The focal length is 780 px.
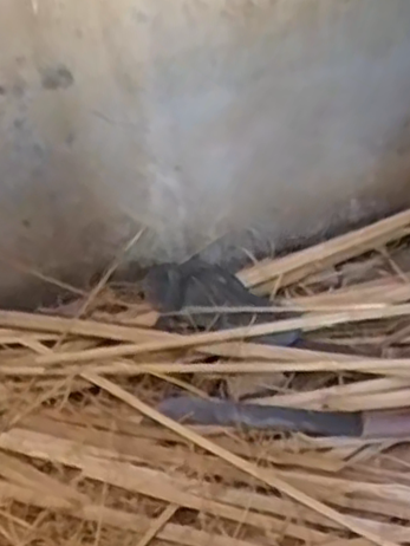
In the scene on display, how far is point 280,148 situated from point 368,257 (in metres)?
0.224

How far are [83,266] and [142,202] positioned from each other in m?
0.132

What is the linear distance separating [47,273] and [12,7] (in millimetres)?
382

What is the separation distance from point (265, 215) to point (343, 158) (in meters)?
0.158

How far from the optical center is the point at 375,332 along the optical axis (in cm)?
112.0

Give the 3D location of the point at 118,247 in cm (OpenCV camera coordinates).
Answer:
(-12.9, -3.7, 119.9)

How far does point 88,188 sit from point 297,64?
0.340 metres

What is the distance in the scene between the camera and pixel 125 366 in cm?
104.8

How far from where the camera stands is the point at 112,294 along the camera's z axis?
46.22 inches

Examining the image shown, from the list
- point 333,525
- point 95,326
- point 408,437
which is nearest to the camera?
point 333,525

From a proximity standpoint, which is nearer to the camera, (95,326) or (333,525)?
(333,525)

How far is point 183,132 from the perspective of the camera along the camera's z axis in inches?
43.82

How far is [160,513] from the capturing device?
36.43 inches

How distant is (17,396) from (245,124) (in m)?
0.494

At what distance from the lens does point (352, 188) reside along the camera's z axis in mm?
1267

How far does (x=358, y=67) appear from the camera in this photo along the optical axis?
1.140 meters

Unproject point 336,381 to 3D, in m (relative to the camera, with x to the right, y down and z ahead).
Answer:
(0.178, 0.147, 1.043)

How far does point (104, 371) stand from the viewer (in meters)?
1.052

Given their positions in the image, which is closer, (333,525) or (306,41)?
(333,525)

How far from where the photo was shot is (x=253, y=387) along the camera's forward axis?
1054mm

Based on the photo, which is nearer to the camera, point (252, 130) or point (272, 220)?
point (252, 130)

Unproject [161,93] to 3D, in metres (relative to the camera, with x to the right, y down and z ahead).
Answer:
(-0.056, -0.234, 1.062)

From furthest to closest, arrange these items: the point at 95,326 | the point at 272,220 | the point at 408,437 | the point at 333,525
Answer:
the point at 272,220 → the point at 95,326 → the point at 408,437 → the point at 333,525
